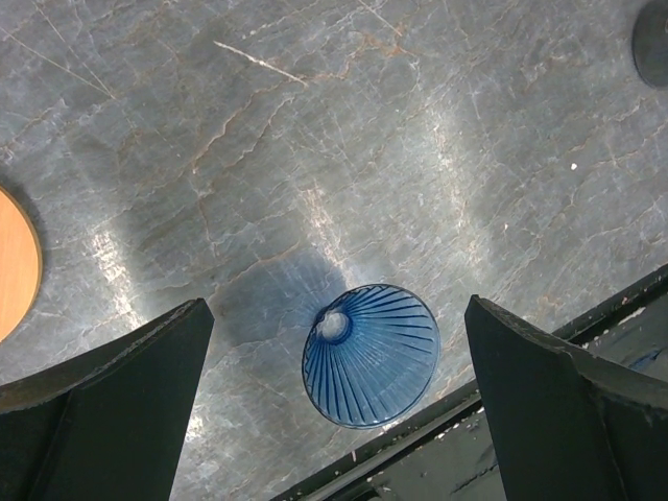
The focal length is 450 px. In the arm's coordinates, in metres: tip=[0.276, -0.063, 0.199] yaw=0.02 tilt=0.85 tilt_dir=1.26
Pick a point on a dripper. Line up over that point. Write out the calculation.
Dripper: pixel (374, 356)
Spot straight below the gripper: (246, 256)
Gap right in the image ≈ 0.089 m
Gap up in the image ≈ -0.076 m
Image right, in the arm's axes = (cos(yaw), sin(yaw)) = (cos(0.02), sin(0.02)) = (1.000, 0.020)
Image up, in the arm's axes = (-sin(yaw), cos(yaw)) = (-0.020, 1.000)
Move = gap right * image right + gap up * image up = 0.089 * (1.000, 0.020) + (-0.076) * (-0.020, 1.000) = (0.091, -0.074) m
Target = tip + move = (0.276, -0.063) + (0.091, -0.074) = (0.367, -0.137) m
Distance to move = sqrt(0.091^2 + (-0.074)^2) = 0.117 m
Lined up before moving (within 0.02 m)? 0.117 >= 0.02, so no
